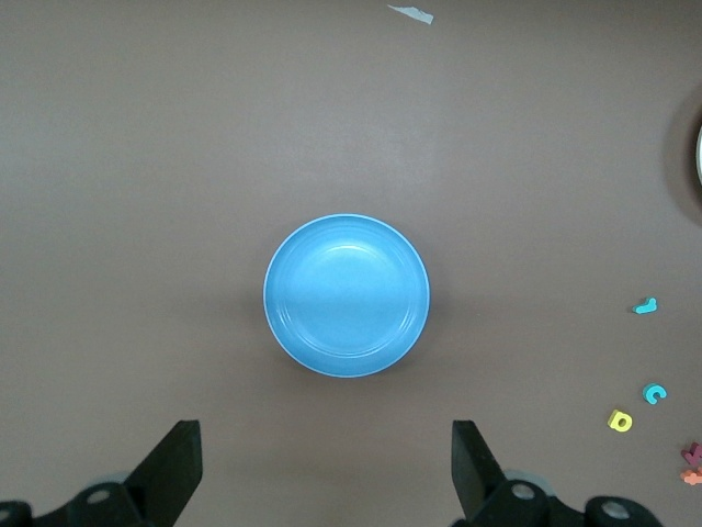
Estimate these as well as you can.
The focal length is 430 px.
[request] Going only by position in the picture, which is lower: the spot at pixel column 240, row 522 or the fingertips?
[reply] The spot at pixel column 240, row 522.
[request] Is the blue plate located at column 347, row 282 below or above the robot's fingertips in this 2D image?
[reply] Above.
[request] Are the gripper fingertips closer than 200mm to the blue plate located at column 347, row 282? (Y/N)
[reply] N.
